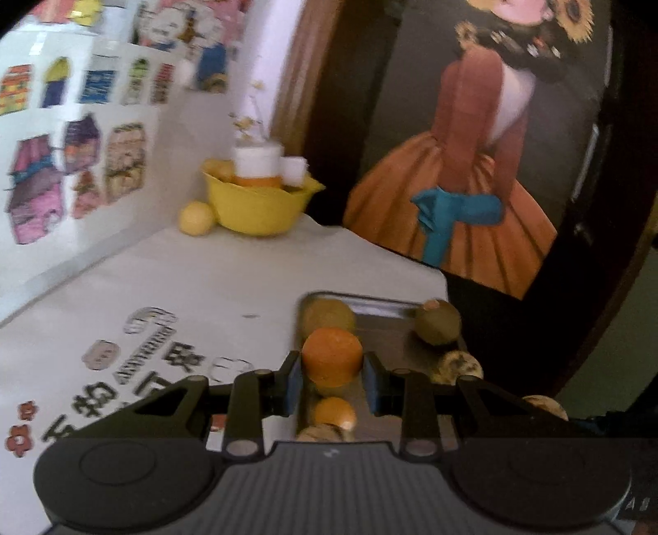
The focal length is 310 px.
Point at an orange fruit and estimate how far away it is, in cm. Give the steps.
Pixel: (332, 353)
Opposite edges: (332, 327), (332, 387)
Apparent size = 387 - 327 = 60 px
True size ≈ 3.1 cm
Distance = focal length × true size / apparent size = 310 × 3.1 / 60 = 16.0 cm
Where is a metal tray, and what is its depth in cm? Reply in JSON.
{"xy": [385, 322], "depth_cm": 38.3}
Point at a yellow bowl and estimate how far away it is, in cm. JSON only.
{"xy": [247, 210], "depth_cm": 45.0}
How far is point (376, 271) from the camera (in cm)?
51.4
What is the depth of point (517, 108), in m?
0.575
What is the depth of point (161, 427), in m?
0.060
